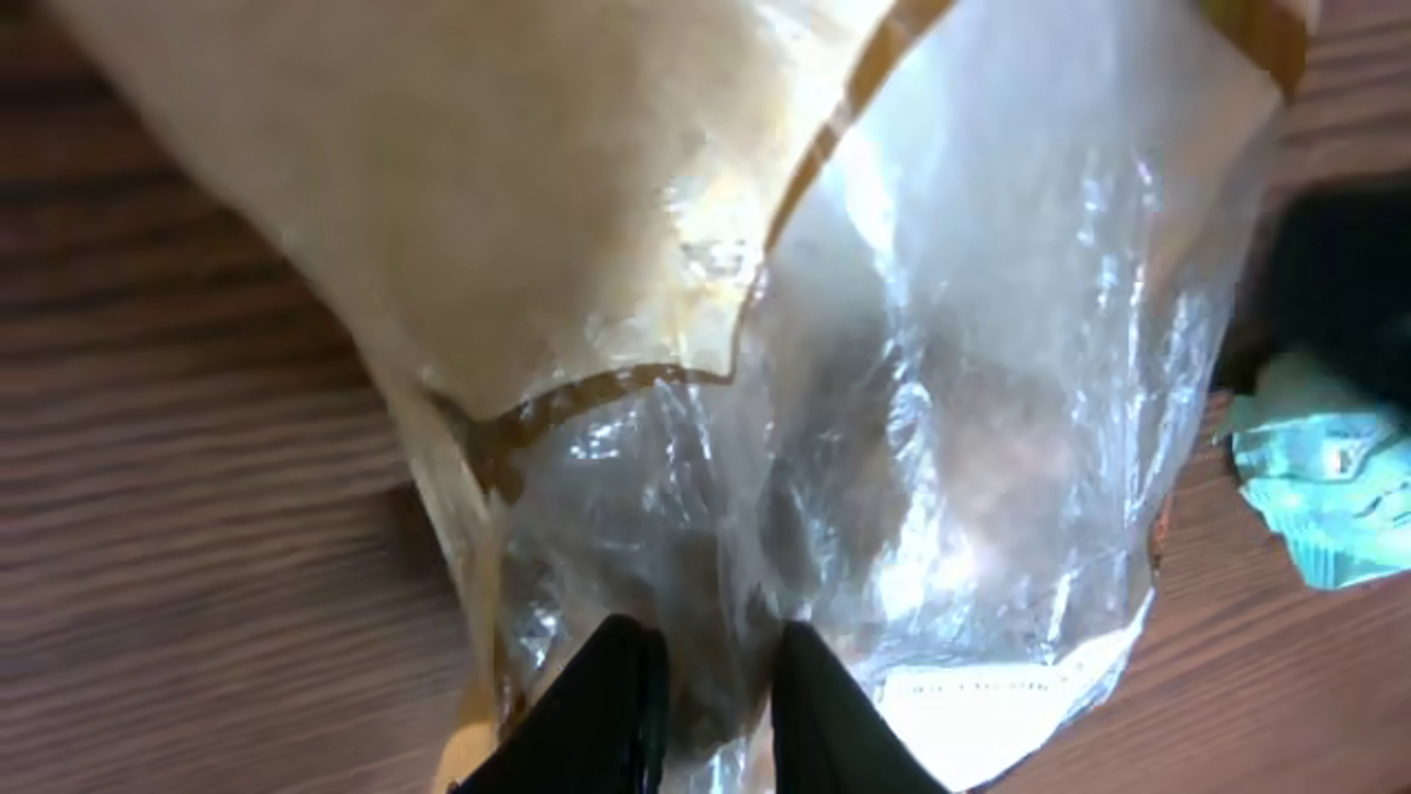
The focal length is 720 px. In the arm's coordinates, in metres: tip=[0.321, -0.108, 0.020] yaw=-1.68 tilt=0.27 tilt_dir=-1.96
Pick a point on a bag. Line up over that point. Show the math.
Bag: at (882, 378)
Where the gripper would land: (678, 578)
Error right in the picture ≈ 0.038 m
Error up in the picture ≈ 0.022 m
Picture right, in the arm's axes = (cos(yaw), sin(yaw)) = (cos(-1.68), sin(-1.68)) = (-0.109, -0.994)
Picture up, in the arm's axes = (-sin(yaw), cos(yaw)) = (0.994, -0.109)
Move = error right * picture right + error up * picture up = 0.038 * (-0.109, -0.994) + 0.022 * (0.994, -0.109) = (0.018, -0.040) m
New position = tip + move = (0.321, -0.108) + (0.018, -0.040) = (0.339, -0.148) m
Length of the move = sqrt(0.018^2 + (-0.040)^2) = 0.044 m
Lined up already (within 0.02 m)? 0.044 >= 0.02, so no
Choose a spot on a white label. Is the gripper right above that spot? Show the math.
White label: at (1004, 689)
Where the gripper would land: (678, 578)
Error right in the picture ≈ 0.063 m
Error up in the picture ≈ -0.038 m
Picture right, in the arm's axes = (cos(yaw), sin(yaw)) = (cos(-1.68), sin(-1.68)) = (-0.109, -0.994)
Picture up, in the arm's axes = (-sin(yaw), cos(yaw)) = (0.994, -0.109)
Move = error right * picture right + error up * picture up = 0.063 * (-0.109, -0.994) + (-0.038) * (0.994, -0.109) = (-0.045, -0.058) m
New position = tip + move = (0.321, -0.108) + (-0.045, -0.058) = (0.276, -0.166) m
Length of the move = sqrt((-0.045)^2 + (-0.058)^2) = 0.073 m
Lined up (within 0.02 m)? 0.073 >= 0.02, so no
